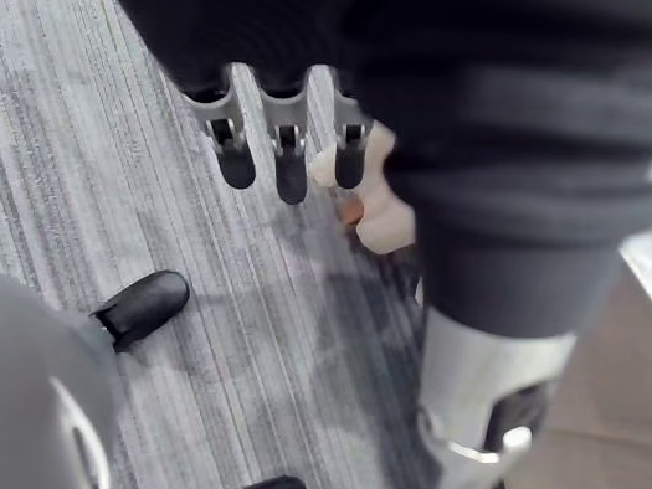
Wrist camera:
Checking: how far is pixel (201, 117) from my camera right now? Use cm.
13.6 centimetres
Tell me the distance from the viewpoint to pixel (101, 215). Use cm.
54.5 centimetres
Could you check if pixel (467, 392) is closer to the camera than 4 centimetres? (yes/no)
no
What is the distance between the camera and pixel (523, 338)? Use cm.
6.6 centimetres
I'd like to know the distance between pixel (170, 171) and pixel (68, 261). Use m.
0.189 metres
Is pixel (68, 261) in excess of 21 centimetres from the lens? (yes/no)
yes
